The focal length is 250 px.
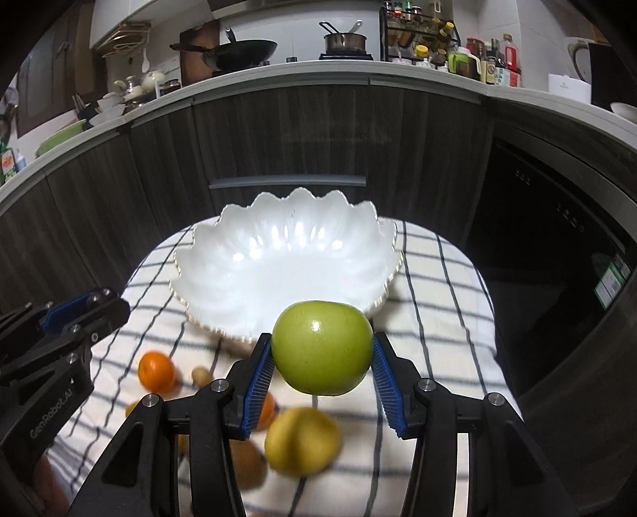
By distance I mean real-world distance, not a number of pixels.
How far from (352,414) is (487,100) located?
0.868 m

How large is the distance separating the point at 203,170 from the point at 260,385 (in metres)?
0.932

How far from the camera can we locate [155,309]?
29.7cm

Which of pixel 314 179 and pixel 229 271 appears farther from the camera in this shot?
pixel 314 179

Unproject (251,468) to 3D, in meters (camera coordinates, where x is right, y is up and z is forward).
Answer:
(-0.053, -0.146, 0.135)

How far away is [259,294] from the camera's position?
316 millimetres

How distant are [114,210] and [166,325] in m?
0.850

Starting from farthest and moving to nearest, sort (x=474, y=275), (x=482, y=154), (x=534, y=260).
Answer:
(x=482, y=154) → (x=534, y=260) → (x=474, y=275)

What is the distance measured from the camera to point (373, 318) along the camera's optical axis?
283 mm

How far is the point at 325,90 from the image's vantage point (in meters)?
0.578

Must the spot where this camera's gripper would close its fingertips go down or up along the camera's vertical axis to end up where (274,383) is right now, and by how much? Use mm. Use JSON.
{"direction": "down", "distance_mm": 74}

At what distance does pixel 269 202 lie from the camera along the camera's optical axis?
39.1cm

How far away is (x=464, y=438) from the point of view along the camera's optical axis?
6.43 inches

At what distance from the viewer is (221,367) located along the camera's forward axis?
237 millimetres

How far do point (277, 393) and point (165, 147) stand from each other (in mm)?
976

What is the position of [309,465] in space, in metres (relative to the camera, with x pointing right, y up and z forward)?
(-0.009, -0.137, 0.135)

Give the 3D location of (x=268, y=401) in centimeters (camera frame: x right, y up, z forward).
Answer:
(-4.6, -11.0, 18.9)

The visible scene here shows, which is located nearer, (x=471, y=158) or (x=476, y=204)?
(x=471, y=158)

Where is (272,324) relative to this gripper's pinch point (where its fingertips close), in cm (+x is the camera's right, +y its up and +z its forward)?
(-5.9, -2.2, 14.5)

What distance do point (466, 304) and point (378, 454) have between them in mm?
222

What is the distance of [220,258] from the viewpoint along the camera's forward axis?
13.55 inches

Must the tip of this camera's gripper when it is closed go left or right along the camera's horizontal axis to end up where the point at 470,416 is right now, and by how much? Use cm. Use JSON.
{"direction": "right", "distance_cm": 4.7}

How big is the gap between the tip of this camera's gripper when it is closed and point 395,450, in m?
0.140

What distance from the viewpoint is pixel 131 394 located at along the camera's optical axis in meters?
0.195

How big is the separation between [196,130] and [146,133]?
258mm

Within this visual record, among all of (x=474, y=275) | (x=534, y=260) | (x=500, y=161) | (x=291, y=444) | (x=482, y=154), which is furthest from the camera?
(x=482, y=154)
